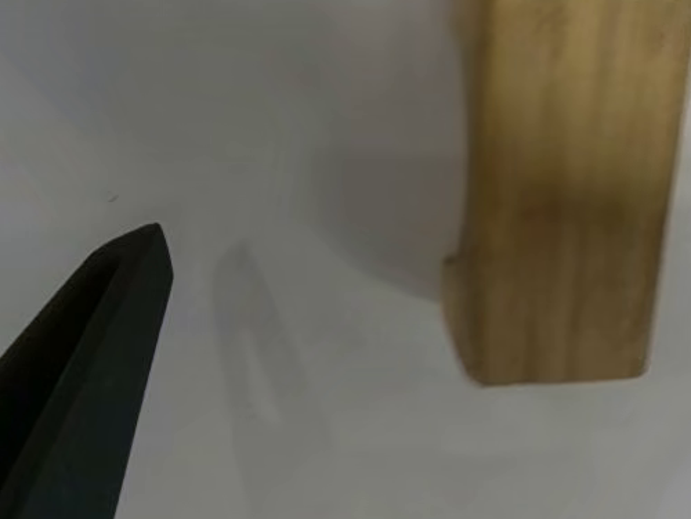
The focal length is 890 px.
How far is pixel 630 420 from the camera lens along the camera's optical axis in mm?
179

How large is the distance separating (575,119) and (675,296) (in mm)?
64

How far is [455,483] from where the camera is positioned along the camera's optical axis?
18.2 centimetres

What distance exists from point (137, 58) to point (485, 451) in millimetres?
99

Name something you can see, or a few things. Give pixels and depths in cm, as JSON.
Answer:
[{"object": "arched block", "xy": [572, 175], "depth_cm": 12.4}]

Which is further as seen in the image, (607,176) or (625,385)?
(625,385)

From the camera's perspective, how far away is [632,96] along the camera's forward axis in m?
0.120

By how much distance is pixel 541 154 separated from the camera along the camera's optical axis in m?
0.123

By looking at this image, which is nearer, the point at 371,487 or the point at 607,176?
the point at 607,176

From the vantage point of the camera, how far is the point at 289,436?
17.3cm

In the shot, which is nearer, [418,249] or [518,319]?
[518,319]

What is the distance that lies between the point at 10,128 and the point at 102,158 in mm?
14

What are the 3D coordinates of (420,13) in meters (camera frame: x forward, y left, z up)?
(0.144, -0.012, 0.039)

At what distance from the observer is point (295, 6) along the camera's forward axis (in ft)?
0.466

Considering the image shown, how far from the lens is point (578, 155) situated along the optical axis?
0.123 metres

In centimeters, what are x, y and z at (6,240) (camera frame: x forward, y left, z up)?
(15.3, 5.5, 0.3)

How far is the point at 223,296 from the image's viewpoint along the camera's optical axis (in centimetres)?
16.1

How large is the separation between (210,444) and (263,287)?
0.034m
